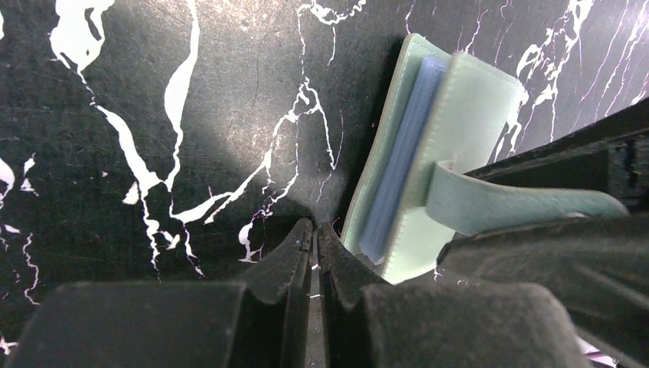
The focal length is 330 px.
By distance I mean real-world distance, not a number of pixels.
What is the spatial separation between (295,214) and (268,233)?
14 mm

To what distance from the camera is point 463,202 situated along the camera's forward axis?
12.3 centimetres

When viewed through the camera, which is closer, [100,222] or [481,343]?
[481,343]

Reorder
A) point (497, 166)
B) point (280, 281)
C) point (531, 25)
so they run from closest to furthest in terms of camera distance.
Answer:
point (280, 281)
point (497, 166)
point (531, 25)

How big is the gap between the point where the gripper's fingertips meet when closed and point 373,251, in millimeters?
29

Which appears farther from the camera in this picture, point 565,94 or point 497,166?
point 565,94

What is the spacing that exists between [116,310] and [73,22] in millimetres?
88

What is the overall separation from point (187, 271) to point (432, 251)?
0.11 meters

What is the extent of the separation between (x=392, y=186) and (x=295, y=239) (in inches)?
2.10

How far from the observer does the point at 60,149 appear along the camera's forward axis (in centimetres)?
9.3

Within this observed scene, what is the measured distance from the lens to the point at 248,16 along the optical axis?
10.6cm

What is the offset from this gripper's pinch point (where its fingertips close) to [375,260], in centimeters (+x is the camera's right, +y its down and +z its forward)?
(2.8, 1.5, 0.1)

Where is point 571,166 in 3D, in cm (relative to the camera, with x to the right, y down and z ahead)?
(9.0, -0.7, 11.7)

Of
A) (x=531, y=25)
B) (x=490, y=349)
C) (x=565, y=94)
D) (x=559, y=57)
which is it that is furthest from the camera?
(x=565, y=94)

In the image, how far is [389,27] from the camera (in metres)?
0.14

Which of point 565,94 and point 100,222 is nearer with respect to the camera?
point 100,222

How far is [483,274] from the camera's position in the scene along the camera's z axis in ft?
0.36

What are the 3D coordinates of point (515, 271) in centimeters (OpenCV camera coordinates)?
(6.1, 2.6, 10.1)

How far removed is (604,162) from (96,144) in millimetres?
165

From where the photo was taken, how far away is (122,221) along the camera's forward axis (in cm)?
10.9

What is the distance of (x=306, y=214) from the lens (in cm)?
14.9

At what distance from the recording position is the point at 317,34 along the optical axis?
0.12 meters

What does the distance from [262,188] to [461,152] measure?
3.52 inches

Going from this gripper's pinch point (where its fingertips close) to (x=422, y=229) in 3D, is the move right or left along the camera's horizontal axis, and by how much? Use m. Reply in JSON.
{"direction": "right", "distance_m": 0.049}

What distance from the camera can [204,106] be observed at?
0.11 meters

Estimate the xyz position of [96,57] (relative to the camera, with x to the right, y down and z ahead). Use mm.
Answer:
(-61, -36, 90)

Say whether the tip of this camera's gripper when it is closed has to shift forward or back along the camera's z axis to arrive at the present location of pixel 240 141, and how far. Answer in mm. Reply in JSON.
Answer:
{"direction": "back", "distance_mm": 29}
